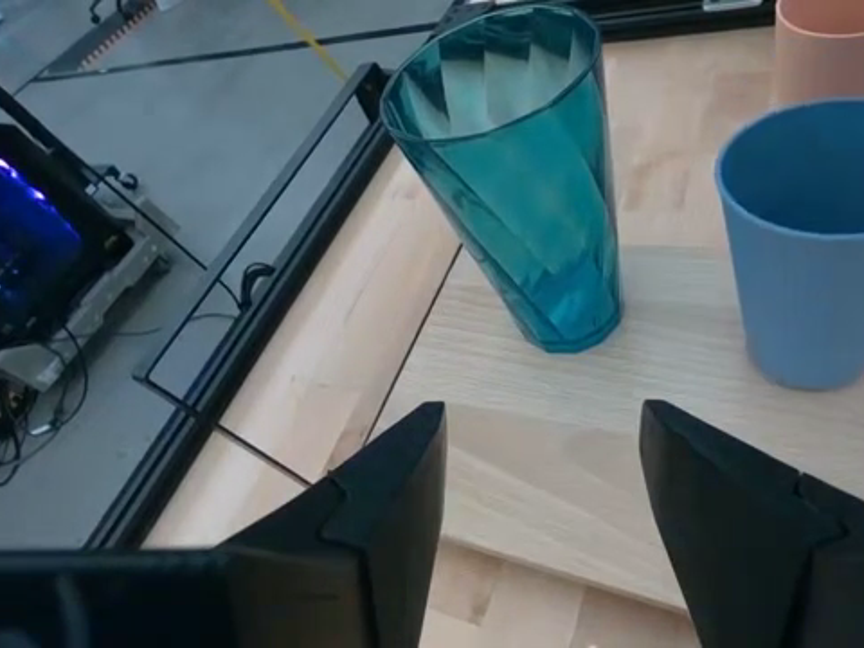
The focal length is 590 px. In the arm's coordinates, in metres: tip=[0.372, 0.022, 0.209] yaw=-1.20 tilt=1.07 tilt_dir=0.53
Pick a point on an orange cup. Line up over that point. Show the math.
Orange cup: pixel (834, 51)
Where the gripper would land: (633, 635)
Error right in the picture: about 0.145 m
Error up in the picture: about 0.239 m
Picture right, in the arm's axes = (cos(yaw), sin(yaw)) = (cos(-1.20), sin(-1.20)) = (0.362, -0.932)
Picture up, in the arm's axes = (-sin(yaw), cos(yaw)) = (0.932, 0.362)
Move = error right * picture right + error up * picture up = 0.145 * (0.362, -0.932) + 0.239 * (0.932, 0.362) = (0.275, -0.049) m
Goal = tip + move = (0.372, 0.022) + (0.275, -0.049) = (0.647, -0.027) m
Length of the move = sqrt(0.275^2 + (-0.049)^2) = 0.279 m
Lined up already (within 0.02 m)? 0.279 >= 0.02, so no
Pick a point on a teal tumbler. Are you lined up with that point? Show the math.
Teal tumbler: pixel (494, 110)
Where the gripper would land: (633, 635)
Error right in the picture: about -0.022 m
Error up in the picture: about 0.196 m
Picture right, in the arm's axes = (cos(yaw), sin(yaw)) = (cos(-1.20), sin(-1.20)) = (0.362, -0.932)
Picture up, in the arm's axes = (-sin(yaw), cos(yaw)) = (0.932, 0.362)
Move = error right * picture right + error up * picture up = -0.022 * (0.362, -0.932) + 0.196 * (0.932, 0.362) = (0.175, 0.091) m
Goal = tip + move = (0.372, 0.022) + (0.175, 0.091) = (0.547, 0.113) m
Length of the move = sqrt(0.175^2 + 0.091^2) = 0.197 m
Lined up (within 0.02 m)? 0.197 >= 0.02, so no
